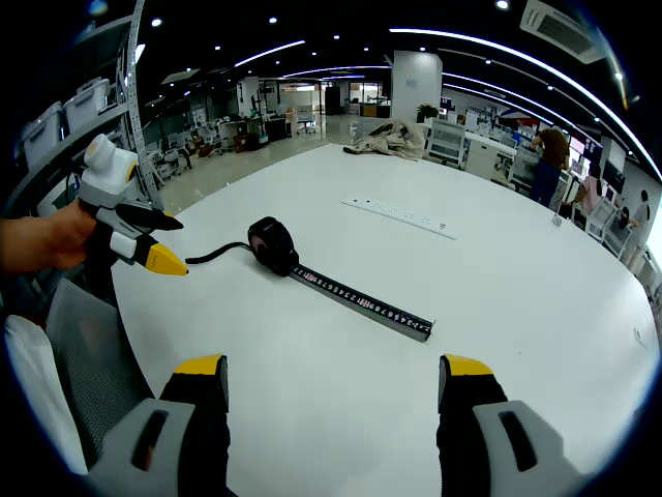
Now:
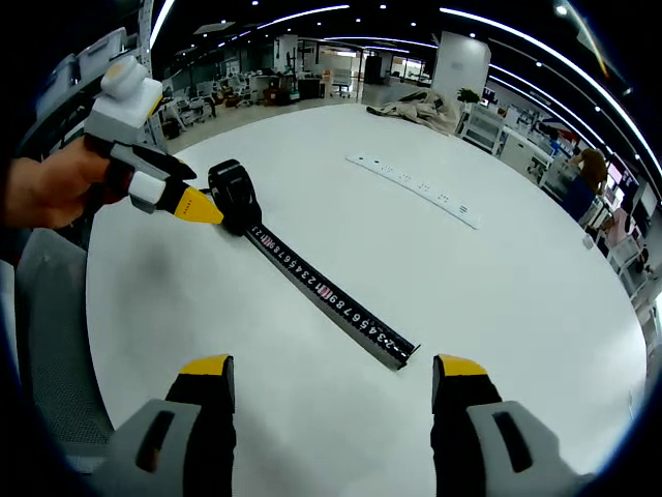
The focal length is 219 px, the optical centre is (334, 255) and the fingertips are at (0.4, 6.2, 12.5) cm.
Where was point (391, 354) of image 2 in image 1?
[418, 330]
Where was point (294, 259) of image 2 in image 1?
[335, 286]
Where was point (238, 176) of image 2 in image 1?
[279, 230]
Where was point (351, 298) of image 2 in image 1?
[384, 303]
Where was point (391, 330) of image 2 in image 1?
[415, 317]
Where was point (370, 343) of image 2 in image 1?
[404, 327]
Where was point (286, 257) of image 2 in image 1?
[328, 286]
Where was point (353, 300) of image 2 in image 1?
[386, 304]
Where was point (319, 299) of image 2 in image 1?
[362, 308]
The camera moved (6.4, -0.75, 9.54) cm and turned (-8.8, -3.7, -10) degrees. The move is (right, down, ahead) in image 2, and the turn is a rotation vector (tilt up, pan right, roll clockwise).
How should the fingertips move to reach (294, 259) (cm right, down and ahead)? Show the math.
Same point in image 1: (335, 286)
Lens distortion: small
With the camera's turn undone = (335, 286) rotated by (8.8, 3.7, 10) degrees = (347, 253)
Shift in x = 347 − 294 = 53 px
Pixels from centre = 347 − 334 = 13 px
Depth = (focal length × move right − pixels from centre × move ahead) / shift = (219 × 6.4 − 13 × 9.54) / 53 = (1401.6 − 124.02) / 53 = 1277.58 / 53 = 24.1 cm
Right of the camera = (x − centre x) × depth / focal length = (294 − 334) × 24.1 / 219 = -4.4 cm
Down from the camera = (y − centre y) × depth / focal length = (259 − 255) × 24.1 / 219 = 0.4 cm
From the fingertips = (right, down, depth) − fingertips = (-4.4, 0.4, 24.1) − (0.4, 6.2, 12.5) = (-4.8, -5.8, 11.6) cm
Between the fingers? no
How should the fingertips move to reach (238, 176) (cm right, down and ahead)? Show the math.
Same point in image 1: (279, 230)
Lens distortion: too large to triangulate
Depth ≈ 23.4 cm
Right of the camera ≈ -11.6 cm
Down from the camera ≈ -9.6 cm
From the fingertips = (right, down, depth) − fingertips = (-11.6, -9.6, 23.4) − (0.4, 6.2, 12.5) = (-12.0, -15.8, 10.9) cm
Between the fingers? no
